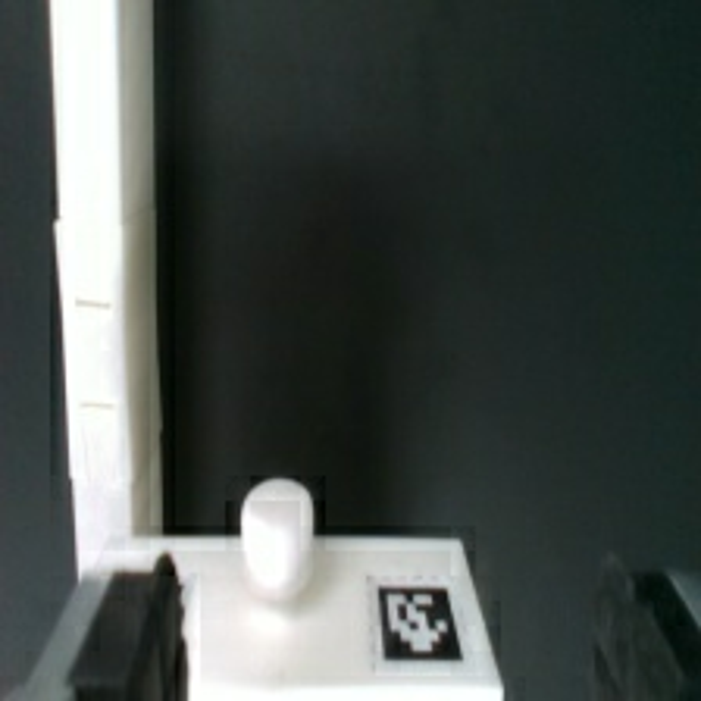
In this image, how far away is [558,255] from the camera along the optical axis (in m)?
0.19

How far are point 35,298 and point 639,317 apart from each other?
23.7 cm

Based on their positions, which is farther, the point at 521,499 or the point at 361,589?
the point at 521,499

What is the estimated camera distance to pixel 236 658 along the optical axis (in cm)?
12.0

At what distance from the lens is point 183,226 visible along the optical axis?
0.19 metres

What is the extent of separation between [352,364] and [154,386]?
7.6 centimetres

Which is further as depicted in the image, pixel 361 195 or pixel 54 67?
pixel 361 195

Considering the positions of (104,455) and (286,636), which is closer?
(286,636)

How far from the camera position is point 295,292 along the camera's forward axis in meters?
0.19

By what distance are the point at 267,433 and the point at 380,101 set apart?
8.6cm

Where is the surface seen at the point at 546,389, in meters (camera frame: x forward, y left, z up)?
(0.202, -0.078, -0.010)

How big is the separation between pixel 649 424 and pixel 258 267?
164 mm

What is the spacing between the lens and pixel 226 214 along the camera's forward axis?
0.19 m

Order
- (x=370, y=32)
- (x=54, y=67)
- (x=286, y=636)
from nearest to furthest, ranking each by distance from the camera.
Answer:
(x=286, y=636)
(x=54, y=67)
(x=370, y=32)

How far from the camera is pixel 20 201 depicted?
186 mm

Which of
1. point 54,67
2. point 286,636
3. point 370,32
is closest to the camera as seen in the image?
point 286,636

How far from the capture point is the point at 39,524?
0.672 feet

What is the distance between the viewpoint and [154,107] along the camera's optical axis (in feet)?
0.58

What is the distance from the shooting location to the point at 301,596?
134 millimetres

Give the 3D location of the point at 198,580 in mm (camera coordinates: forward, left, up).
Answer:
(137, 43, -37)

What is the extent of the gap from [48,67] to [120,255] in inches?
2.21

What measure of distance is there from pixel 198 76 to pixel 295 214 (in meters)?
0.04

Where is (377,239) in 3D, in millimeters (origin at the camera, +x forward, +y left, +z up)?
(192, -8, 23)
